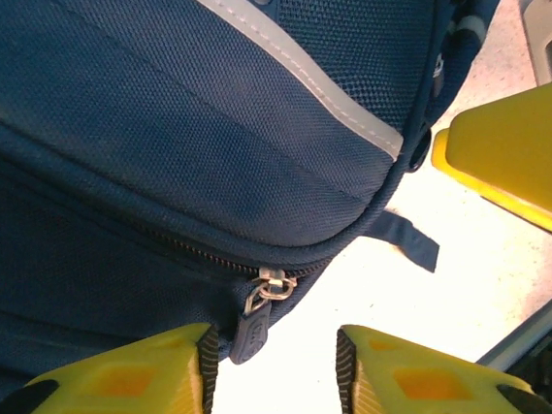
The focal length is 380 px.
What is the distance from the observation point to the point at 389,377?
0.066 meters

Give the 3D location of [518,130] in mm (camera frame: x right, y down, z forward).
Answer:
(58, -18, 91)

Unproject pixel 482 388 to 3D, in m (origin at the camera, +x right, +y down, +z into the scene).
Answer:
(0.034, 0.030, 0.062)

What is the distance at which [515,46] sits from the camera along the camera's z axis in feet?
1.301

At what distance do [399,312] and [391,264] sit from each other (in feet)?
0.124

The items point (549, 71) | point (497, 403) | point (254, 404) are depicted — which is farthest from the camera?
point (549, 71)

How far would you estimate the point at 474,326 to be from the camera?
1.116 feet

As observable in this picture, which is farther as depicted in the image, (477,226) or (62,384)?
(477,226)

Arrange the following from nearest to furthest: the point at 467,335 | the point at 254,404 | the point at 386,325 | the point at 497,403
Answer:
the point at 497,403 < the point at 254,404 < the point at 386,325 < the point at 467,335

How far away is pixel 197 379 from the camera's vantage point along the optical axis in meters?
0.080

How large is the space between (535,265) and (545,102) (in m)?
0.397

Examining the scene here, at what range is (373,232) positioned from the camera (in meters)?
0.265

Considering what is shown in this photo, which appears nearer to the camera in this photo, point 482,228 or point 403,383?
point 403,383

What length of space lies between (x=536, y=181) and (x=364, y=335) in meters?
0.053

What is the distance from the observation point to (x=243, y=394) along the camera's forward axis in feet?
0.691

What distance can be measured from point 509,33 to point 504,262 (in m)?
0.236

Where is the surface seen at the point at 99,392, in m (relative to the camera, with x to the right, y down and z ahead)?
(-0.031, 0.033, 0.066)

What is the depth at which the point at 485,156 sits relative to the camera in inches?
3.84

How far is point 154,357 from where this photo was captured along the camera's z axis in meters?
0.072

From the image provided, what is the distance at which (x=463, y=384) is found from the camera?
2.56 inches

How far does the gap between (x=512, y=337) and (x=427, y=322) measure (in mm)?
144

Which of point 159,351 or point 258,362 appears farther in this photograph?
point 258,362
